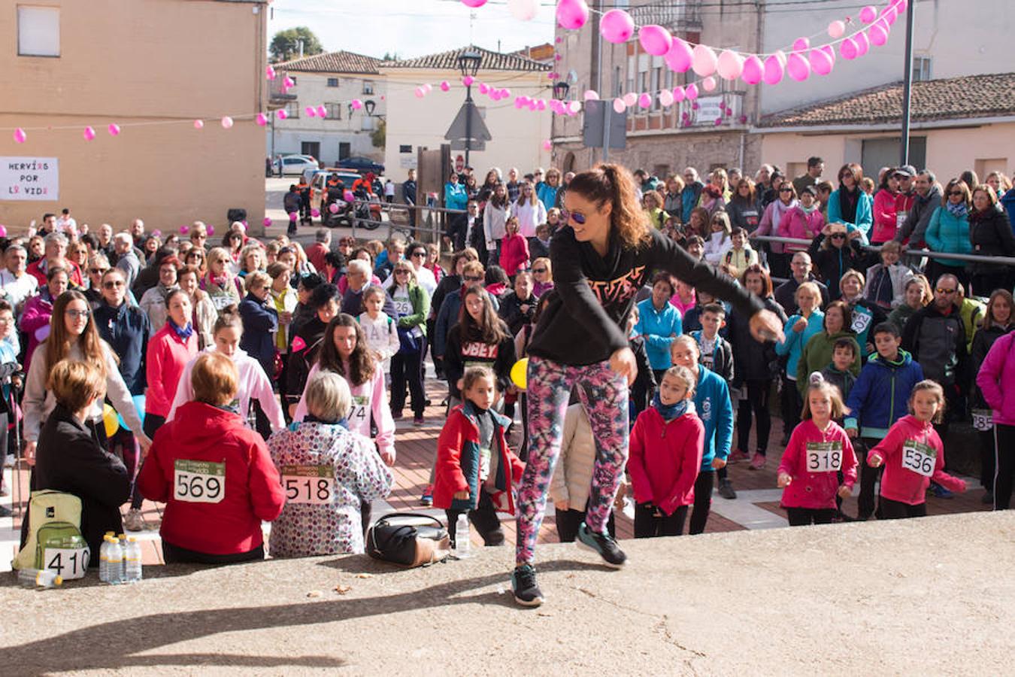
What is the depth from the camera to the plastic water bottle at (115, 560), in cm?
509.4
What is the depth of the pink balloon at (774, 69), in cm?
1396.9
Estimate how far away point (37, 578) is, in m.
5.039
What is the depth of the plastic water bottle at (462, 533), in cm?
588.3
